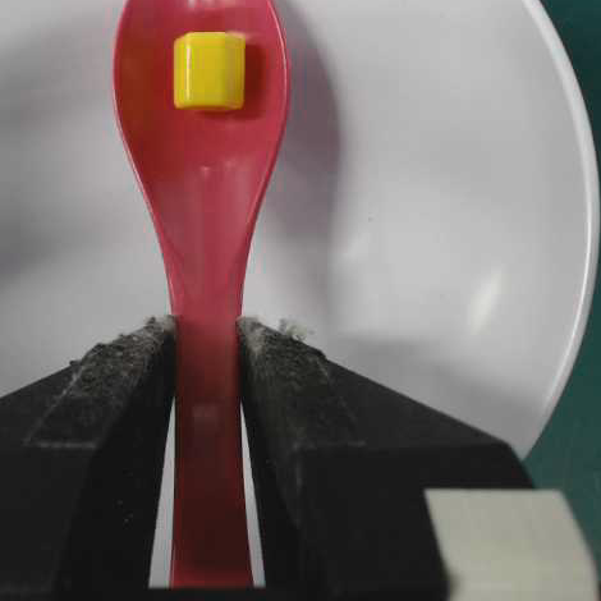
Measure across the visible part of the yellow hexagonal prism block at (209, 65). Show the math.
Actual size ≈ 1.5 cm
Opposite edges: (209, 32), (209, 109)
Apparent size = 109 - 32 = 77 px
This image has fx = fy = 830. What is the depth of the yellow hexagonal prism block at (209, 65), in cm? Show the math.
Distance = focal length * actual size / apparent size = 830 * 1.5 / 77 = 16.2 cm
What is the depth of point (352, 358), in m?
0.20
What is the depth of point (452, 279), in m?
0.18
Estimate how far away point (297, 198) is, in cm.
20.6
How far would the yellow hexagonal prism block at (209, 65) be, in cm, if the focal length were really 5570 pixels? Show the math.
Distance = focal length * actual size / apparent size = 5570 * 1.5 / 77 = 108.5 cm
